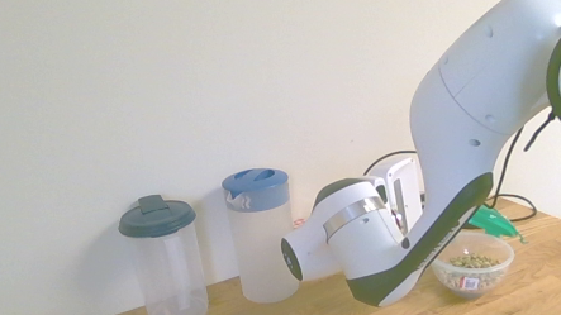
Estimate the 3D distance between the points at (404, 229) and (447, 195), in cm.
30.6
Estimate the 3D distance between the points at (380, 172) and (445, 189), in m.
0.271
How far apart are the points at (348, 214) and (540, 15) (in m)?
0.328
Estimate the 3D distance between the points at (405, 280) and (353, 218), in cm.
10.5
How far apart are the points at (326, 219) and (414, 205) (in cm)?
22.6
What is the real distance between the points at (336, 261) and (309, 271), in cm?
4.4
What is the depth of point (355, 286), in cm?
66.3
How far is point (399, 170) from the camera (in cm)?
81.4
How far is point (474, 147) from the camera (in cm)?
50.1
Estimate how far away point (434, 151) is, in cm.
51.8
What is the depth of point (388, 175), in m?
0.792
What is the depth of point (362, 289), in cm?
65.0
